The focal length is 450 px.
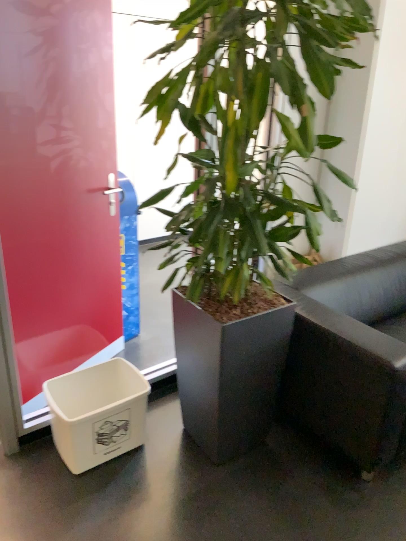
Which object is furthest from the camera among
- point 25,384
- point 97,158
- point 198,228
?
point 97,158

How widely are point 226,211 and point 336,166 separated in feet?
4.28

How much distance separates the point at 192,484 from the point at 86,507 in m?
0.43

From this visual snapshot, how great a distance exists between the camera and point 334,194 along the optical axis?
2564 millimetres

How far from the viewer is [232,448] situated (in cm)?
204

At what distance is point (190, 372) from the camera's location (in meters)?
1.97

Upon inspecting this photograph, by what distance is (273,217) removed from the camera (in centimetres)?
162

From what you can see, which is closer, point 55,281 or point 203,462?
point 203,462

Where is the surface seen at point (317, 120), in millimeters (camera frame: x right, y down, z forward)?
(653, -819, 2566)

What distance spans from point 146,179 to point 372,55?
8.67 feet

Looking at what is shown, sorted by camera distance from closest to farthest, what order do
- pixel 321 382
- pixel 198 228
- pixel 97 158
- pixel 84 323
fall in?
pixel 198 228
pixel 321 382
pixel 97 158
pixel 84 323

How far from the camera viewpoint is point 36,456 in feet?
6.66

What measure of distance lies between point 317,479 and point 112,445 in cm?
91

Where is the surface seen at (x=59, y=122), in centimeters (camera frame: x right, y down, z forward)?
(-65, -65, 207)

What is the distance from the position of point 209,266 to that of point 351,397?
817 millimetres

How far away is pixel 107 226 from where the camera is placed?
2.60 m

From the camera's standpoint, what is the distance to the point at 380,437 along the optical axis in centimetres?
184

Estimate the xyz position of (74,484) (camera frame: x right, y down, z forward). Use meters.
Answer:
(-0.54, 0.92, 1.89)

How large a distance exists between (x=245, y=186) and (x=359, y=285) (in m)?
1.22

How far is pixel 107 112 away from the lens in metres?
2.35

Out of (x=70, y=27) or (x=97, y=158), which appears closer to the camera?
(x=70, y=27)

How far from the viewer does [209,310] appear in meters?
1.81

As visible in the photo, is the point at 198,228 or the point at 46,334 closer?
the point at 198,228
